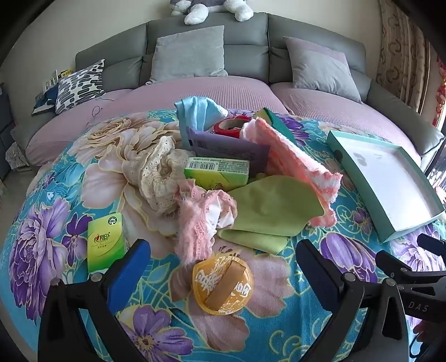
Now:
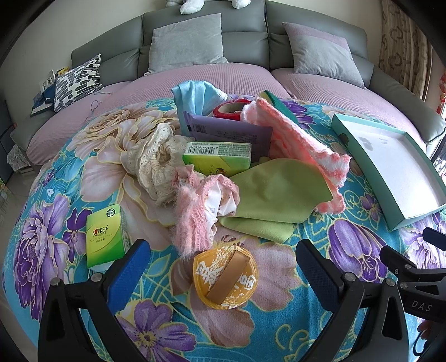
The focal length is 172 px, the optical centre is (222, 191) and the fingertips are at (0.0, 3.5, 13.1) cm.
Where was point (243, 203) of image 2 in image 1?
[240, 217]
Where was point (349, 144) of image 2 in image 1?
[343, 160]
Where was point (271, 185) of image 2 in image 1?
[267, 200]
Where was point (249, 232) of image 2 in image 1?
[245, 244]
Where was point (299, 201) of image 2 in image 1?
[293, 216]
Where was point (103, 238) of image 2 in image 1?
[104, 244]
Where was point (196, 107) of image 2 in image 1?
[197, 122]
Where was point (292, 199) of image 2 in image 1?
[286, 214]
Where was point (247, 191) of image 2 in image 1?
[244, 205]
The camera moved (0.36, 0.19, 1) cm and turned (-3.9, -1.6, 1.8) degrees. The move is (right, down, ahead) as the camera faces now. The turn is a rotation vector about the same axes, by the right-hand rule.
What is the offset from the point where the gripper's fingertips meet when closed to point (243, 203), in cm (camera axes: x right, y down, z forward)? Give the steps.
In image 1: (240, 217)
Lens distortion: small
Without the rotation = (240, 217) rotated by (3.9, 1.6, -1.8) degrees = (245, 205)
Shift in x = 245 - 243 = 2 px, too small to triangulate
Depth by eye: about 15.7 cm
Right of the camera = (x - centre x) * depth / focal length = (243 - 222) * 15.7 / 172 = 1.9 cm
Down from the camera = (y - centre y) * depth / focal length = (203 - 191) * 15.7 / 172 = 1.1 cm
Offset = (right, down, depth) - fingertips = (1.9, 1.1, 15.7) - (0.0, 3.5, 13.1) = (1.9, -2.4, 2.6) cm
If I closed now, would that point be between the fingertips? no
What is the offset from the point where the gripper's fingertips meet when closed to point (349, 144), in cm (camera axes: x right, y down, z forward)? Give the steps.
In image 1: (343, 160)
Lens distortion: too large to triangulate
Depth by eye: about 21.5 cm
Right of the camera: about 20.8 cm
Down from the camera: about -7.8 cm
Offset = (right, down, depth) - fingertips = (20.8, -7.8, 21.5) - (0.0, 3.5, 13.1) = (20.8, -11.3, 8.4) cm
If I closed now, would that point be between the fingertips? no
